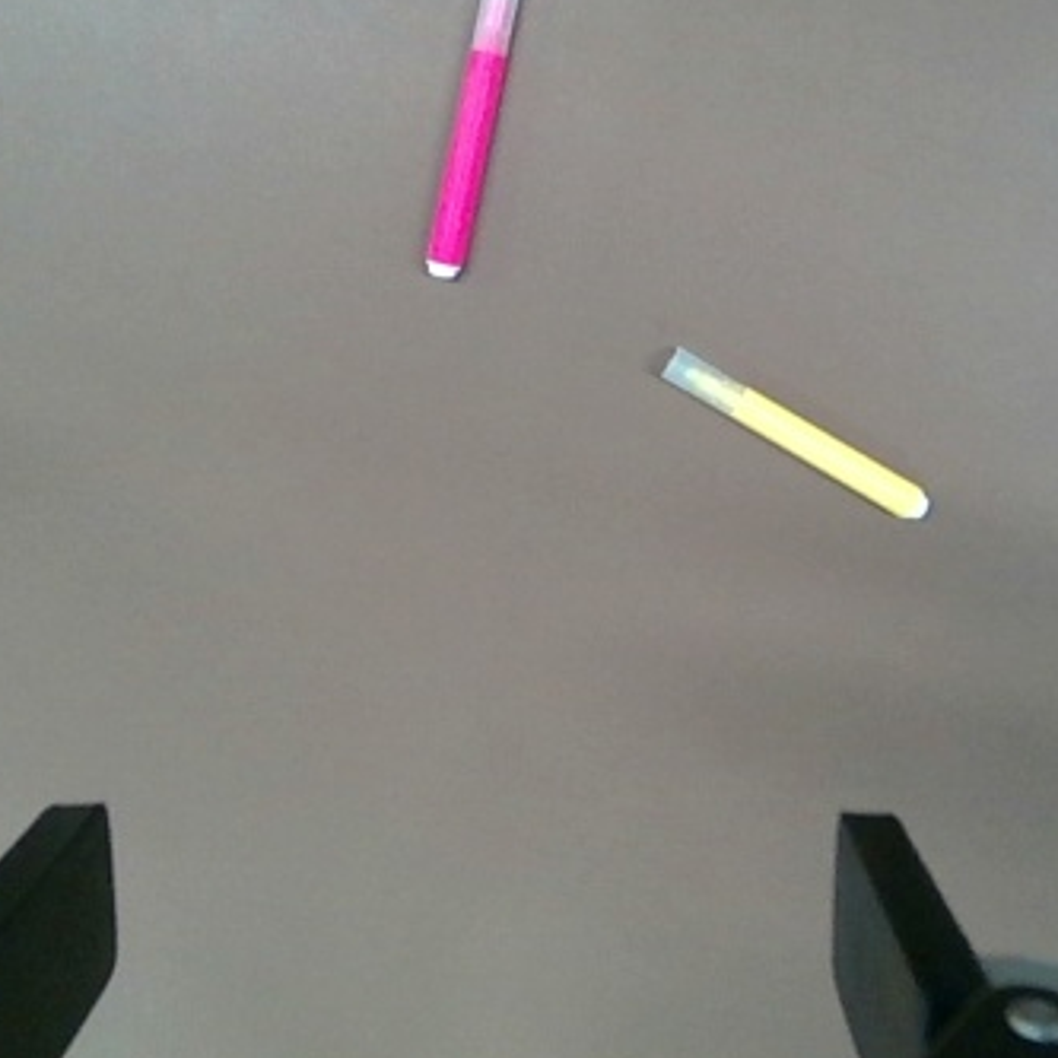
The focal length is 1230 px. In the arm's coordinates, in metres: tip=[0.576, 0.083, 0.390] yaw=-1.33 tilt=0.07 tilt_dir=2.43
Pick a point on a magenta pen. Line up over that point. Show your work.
Magenta pen: pixel (452, 230)
Going straight down, the gripper lands at: (584, 393)
Gap right in the image ≈ -0.056 m
Gap up in the image ≈ 0.073 m
Image right, in the arm's axes = (cos(yaw), sin(yaw)) = (cos(-1.33), sin(-1.33)) = (0.238, -0.971)
Image up, in the arm's axes = (-sin(yaw), cos(yaw)) = (0.971, 0.238)
Move = gap right * image right + gap up * image up = -0.056 * (0.238, -0.971) + 0.073 * (0.971, 0.238) = (0.058, 0.072) m
Target = tip + move = (0.576, 0.083) + (0.058, 0.072) = (0.634, 0.155) m
Distance to move = sqrt(0.058^2 + 0.072^2) = 0.092 m
Already lined up (within 0.02 m)? 0.092 >= 0.02, so no
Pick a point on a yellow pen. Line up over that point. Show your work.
Yellow pen: pixel (684, 373)
Going straight down, the gripper lands at: (584, 393)
Gap right in the image ≈ 0.045 m
Gap up in the image ≈ 0.010 m
Image right, in the arm's axes = (cos(yaw), sin(yaw)) = (cos(-1.33), sin(-1.33)) = (0.238, -0.971)
Image up, in the arm's axes = (-sin(yaw), cos(yaw)) = (0.971, 0.238)
Move = gap right * image right + gap up * image up = 0.045 * (0.238, -0.971) + 0.010 * (0.971, 0.238) = (0.020, -0.041) m
Target = tip + move = (0.576, 0.083) + (0.020, -0.041) = (0.596, 0.042) m
Distance to move = sqrt(0.020^2 + (-0.041)^2) = 0.046 m
Already lined up (within 0.02 m)? 0.046 >= 0.02, so no
